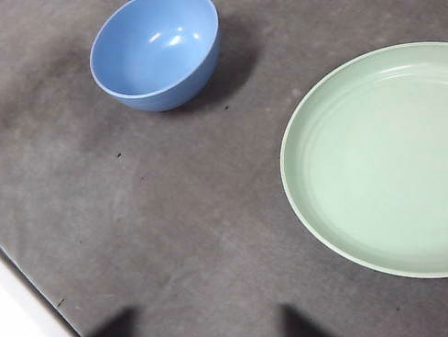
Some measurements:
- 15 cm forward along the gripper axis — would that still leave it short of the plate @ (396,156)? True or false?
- true
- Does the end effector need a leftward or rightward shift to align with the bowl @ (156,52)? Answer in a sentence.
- With respect to the fingers, the bowl @ (156,52) is located on the left.
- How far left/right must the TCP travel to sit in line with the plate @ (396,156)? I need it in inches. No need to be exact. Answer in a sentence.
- With respect to the gripper tips, the lateral displacement of the plate @ (396,156) is 6 in right.
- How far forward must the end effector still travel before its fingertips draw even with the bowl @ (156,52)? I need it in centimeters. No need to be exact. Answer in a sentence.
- Moving straight along its axis, the tool tip reaches the level of the bowl @ (156,52) after 40 cm.
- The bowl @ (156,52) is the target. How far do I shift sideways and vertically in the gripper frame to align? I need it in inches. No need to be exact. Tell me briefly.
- It's 2 in left and 3 in up.
